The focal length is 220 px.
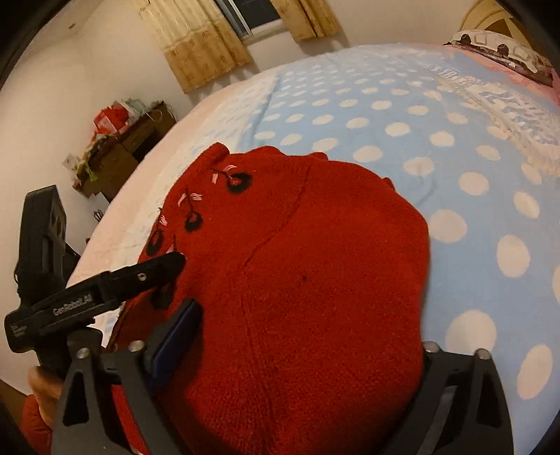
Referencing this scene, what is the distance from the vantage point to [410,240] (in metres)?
0.097

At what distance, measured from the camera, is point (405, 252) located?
0.092 metres

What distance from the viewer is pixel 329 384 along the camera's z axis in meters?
0.063

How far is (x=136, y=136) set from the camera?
4.936 feet

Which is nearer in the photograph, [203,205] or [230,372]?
[230,372]

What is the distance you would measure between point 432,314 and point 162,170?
530mm

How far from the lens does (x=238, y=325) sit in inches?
3.65

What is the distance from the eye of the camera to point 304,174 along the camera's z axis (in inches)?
5.45

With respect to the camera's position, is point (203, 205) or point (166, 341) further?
point (203, 205)

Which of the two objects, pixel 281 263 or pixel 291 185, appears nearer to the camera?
pixel 281 263

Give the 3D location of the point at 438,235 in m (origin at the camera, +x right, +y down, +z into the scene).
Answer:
(0.102, -0.003, 0.114)

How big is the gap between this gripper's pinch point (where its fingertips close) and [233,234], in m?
0.052

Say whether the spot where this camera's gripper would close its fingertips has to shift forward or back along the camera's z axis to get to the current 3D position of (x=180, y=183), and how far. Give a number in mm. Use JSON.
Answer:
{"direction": "forward", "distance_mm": 69}

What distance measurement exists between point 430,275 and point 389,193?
0.055 m

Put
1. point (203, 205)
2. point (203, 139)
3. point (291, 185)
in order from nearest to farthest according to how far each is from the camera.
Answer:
point (291, 185) < point (203, 205) < point (203, 139)

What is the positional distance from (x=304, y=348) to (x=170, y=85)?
8.708ft

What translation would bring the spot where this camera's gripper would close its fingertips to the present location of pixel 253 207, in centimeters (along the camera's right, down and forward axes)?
(-2.0, -5.9, 1.3)

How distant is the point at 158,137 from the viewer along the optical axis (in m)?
1.794

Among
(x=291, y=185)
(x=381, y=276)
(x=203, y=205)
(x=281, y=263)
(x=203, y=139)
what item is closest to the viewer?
(x=381, y=276)

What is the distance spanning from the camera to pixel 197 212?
0.166 m

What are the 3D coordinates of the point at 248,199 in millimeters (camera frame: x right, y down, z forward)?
(-24, -29, 149)

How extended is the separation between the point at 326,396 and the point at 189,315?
0.238 feet

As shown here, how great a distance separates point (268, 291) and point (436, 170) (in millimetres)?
171

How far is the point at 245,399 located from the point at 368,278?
7.2 cm

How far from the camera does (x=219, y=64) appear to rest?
1467mm

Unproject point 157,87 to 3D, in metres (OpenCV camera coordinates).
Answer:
(-1.407, -1.730, 1.646)

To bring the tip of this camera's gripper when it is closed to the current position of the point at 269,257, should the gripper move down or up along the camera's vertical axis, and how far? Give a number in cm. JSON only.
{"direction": "up", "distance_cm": 2.8}
